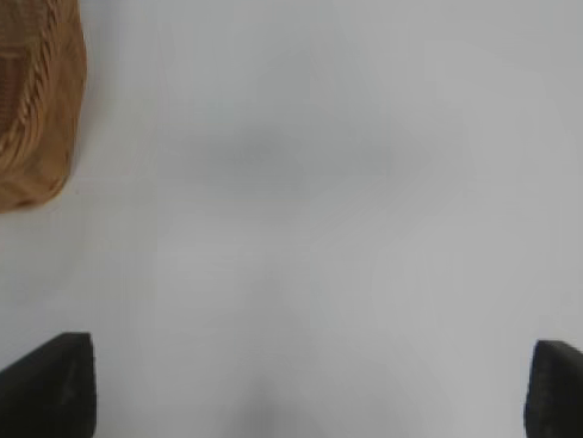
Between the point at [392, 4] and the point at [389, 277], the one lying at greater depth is the point at [392, 4].
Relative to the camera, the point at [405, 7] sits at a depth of 18.3 in.
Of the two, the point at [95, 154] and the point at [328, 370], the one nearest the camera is the point at [328, 370].
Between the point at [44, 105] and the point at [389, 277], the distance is 8.6 in.
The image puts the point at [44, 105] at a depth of 13.3 in.
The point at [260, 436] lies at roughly 13.0 in from the camera.
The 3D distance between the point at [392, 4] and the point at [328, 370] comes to 11.2 in.
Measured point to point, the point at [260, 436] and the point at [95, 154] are 8.4 in apart.
